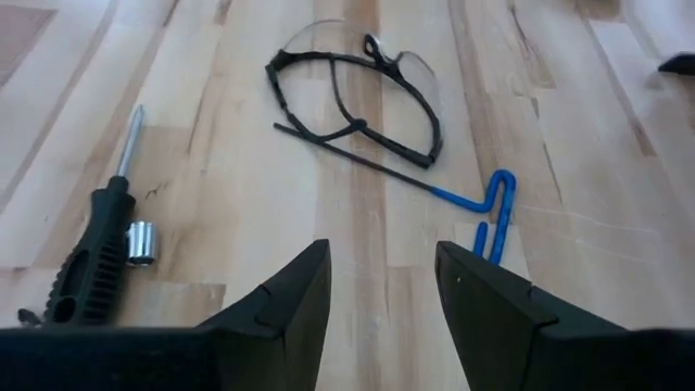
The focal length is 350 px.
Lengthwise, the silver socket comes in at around 24 millimetres.
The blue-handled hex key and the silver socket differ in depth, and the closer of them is the silver socket.
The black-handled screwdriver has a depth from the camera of 170 millimetres.
